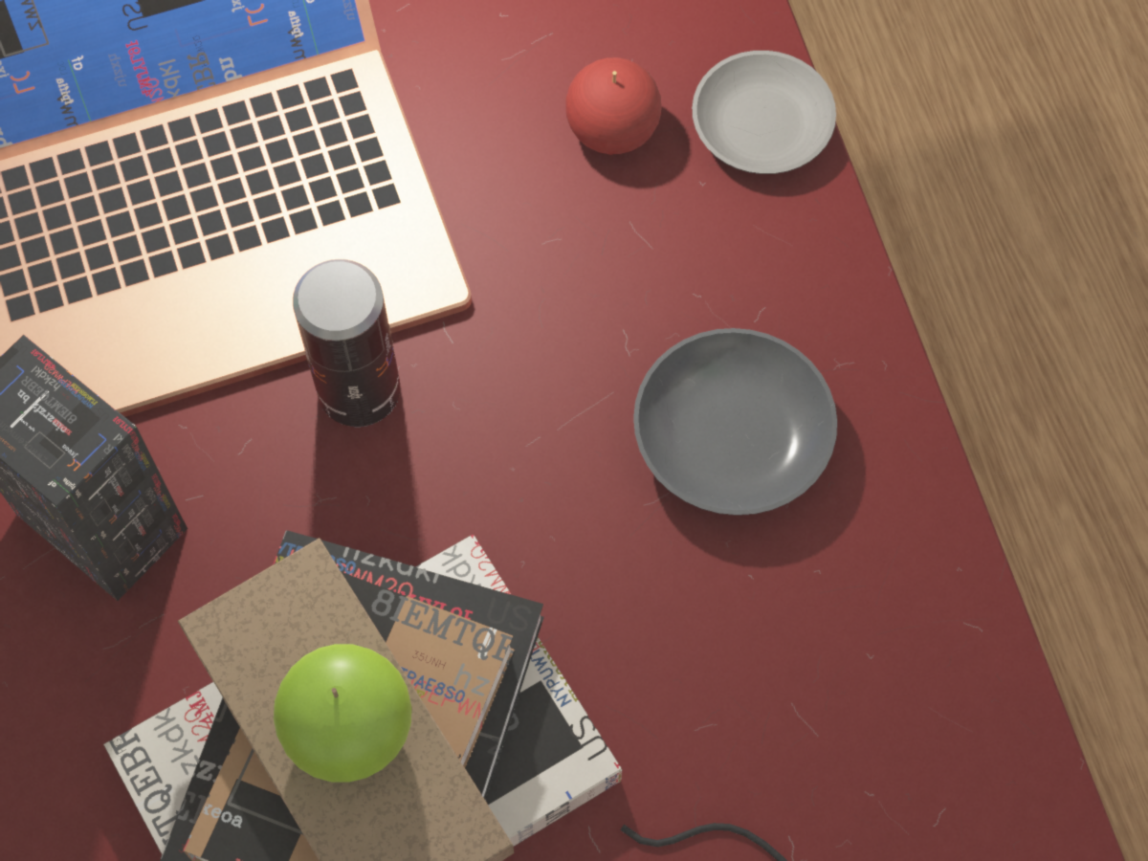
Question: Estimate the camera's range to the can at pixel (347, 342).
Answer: 1.2m.

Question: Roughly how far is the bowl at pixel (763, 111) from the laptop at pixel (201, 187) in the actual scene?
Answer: 0.4m.

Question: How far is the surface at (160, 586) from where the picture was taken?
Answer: 1.2m.

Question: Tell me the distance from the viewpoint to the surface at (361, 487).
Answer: 1.3m.

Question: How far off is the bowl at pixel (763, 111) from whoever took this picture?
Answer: 1.4m.

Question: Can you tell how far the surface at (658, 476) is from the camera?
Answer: 1.2m.

